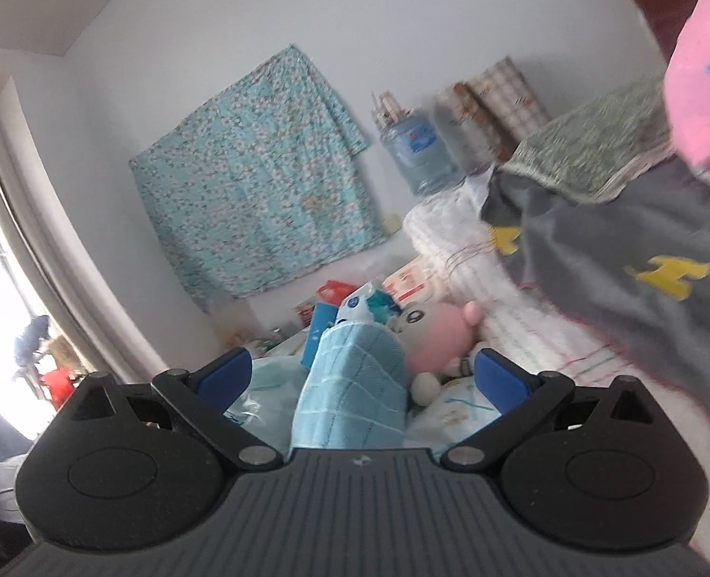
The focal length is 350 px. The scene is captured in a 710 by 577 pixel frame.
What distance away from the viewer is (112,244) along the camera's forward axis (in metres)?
1.542

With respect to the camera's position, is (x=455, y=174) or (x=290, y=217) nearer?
(x=455, y=174)

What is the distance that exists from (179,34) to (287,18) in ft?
2.198

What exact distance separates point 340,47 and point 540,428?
1941mm

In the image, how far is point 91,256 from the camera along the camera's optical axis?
1378 millimetres

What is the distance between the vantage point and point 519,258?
1.104ft

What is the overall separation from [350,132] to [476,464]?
183.1 centimetres

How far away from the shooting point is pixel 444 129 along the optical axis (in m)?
1.560

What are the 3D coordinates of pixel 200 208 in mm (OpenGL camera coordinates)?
(-878, 444, -1842)

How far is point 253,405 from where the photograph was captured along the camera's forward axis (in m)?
0.332

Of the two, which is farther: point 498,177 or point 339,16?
point 339,16

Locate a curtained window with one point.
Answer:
(2,274)

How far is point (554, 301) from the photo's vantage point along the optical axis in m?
0.245

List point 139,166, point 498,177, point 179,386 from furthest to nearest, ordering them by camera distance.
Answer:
point 139,166 → point 498,177 → point 179,386

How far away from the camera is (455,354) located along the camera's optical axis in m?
0.291

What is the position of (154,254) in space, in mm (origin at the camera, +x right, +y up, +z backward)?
(-1177, 188, -1833)

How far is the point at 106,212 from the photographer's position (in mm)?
1560

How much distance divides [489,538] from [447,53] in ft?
6.432
